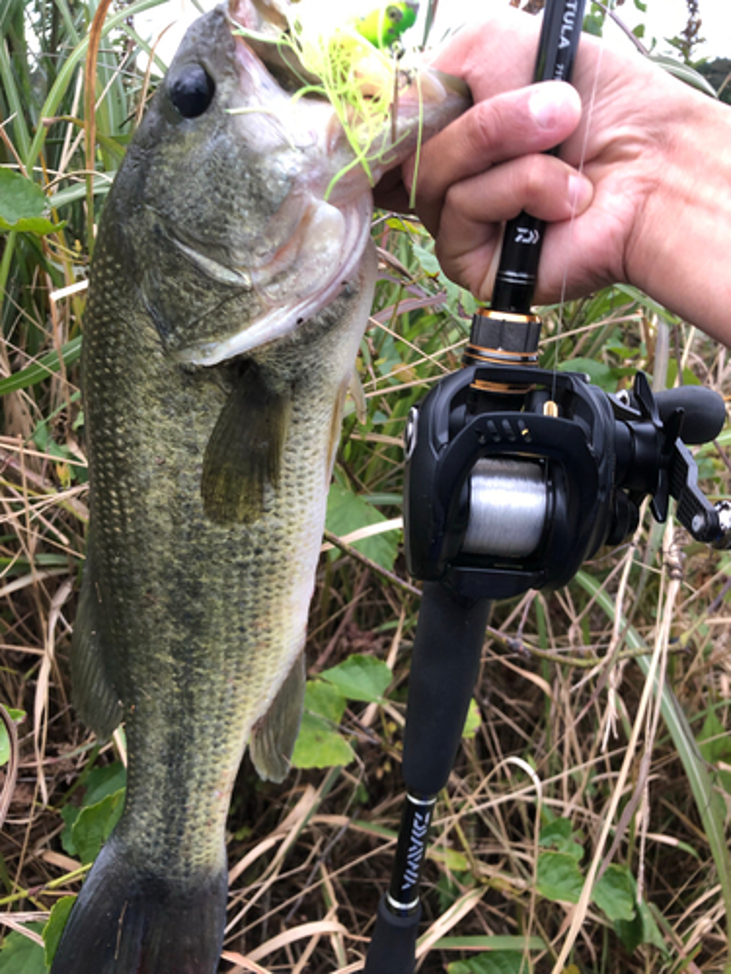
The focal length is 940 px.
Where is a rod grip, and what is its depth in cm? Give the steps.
Location: (441, 684)
Edge pixels: (422, 795), (455, 595)
Apparent span = sqrt((455 - 422)^2 + (795 - 595)^2) = 203 px
Real span: about 6.3 cm
Distance from the camera = focal length * real span / apparent span = 940 * 6.3 / 203 = 29.2 cm
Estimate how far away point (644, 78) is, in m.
0.267
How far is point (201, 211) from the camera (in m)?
0.252
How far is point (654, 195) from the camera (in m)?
0.272
